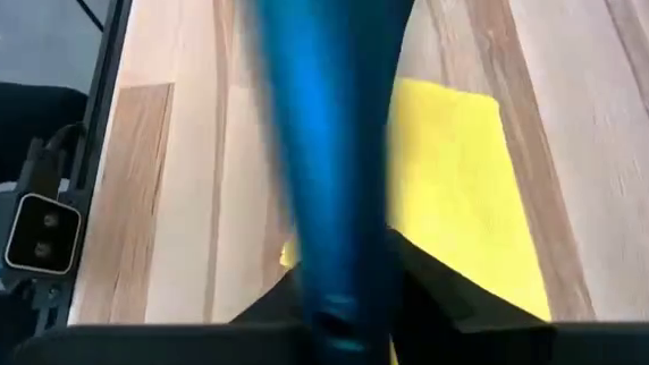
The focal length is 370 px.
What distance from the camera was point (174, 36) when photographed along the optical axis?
0.315 m

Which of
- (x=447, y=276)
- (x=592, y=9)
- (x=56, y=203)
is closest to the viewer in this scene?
(x=447, y=276)

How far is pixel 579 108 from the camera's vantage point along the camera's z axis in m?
0.252

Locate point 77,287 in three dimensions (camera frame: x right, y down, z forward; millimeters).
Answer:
(-164, 70, 243)

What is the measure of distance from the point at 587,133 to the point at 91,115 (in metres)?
0.368

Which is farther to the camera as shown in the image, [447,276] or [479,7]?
[479,7]

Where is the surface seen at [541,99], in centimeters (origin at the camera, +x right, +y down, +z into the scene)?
(15.4, -5.9, 25.7)

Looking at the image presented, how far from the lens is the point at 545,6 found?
0.938 feet

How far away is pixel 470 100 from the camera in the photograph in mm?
258

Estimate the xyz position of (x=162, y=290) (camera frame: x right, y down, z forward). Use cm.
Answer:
(-10.4, 7.0, 23.7)

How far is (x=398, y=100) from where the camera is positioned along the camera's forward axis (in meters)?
0.260

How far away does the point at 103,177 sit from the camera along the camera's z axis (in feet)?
0.891

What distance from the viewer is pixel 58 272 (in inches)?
8.99

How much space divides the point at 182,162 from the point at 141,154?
0.034 metres

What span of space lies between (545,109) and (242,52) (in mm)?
233

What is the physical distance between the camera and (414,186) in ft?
0.775

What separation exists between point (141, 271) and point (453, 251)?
0.660ft

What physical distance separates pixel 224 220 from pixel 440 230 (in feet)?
0.466

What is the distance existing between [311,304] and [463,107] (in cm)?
23.0

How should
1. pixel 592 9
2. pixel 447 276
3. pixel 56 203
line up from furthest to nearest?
1. pixel 592 9
2. pixel 56 203
3. pixel 447 276

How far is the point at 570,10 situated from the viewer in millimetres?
282
